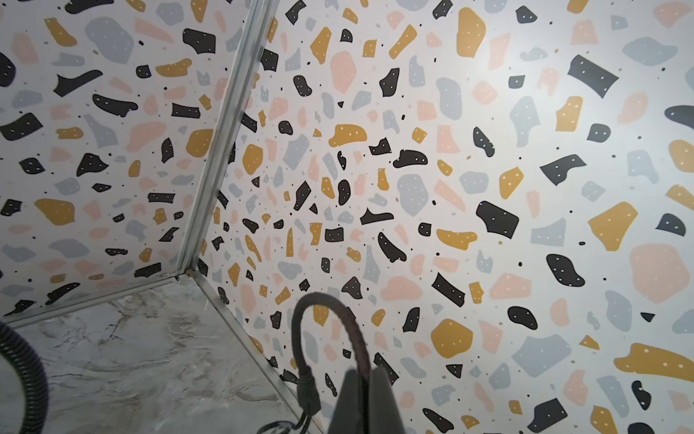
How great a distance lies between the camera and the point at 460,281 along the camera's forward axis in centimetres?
45.4

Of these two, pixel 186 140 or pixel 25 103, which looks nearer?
pixel 25 103

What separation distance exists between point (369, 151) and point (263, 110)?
0.846 feet

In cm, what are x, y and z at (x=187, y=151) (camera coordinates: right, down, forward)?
(-32.7, -12.7, 65.6)

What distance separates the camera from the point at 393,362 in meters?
0.532

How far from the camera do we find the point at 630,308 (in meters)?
0.347

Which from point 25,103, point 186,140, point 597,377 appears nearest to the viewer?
point 597,377

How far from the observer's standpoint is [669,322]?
329 millimetres

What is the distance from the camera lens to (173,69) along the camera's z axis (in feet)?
1.814

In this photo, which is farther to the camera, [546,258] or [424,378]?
[424,378]

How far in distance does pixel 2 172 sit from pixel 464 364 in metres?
0.731

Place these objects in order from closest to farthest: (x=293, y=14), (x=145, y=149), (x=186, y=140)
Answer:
(x=293, y=14) < (x=145, y=149) < (x=186, y=140)

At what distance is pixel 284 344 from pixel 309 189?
32.1 cm

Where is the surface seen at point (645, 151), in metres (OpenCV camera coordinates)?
(0.339, -0.070, 0.326)

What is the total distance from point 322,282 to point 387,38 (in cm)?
41.5

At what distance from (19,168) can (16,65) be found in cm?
14.4

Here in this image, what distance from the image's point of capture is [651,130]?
0.322 meters

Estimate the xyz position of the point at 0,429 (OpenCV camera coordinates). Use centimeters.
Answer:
(-45.5, 26.2, 44.1)

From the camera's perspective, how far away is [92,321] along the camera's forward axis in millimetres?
596

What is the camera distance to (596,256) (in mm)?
360

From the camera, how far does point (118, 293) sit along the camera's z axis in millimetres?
671

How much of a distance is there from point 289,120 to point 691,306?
623 mm

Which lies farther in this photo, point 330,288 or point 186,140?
point 186,140
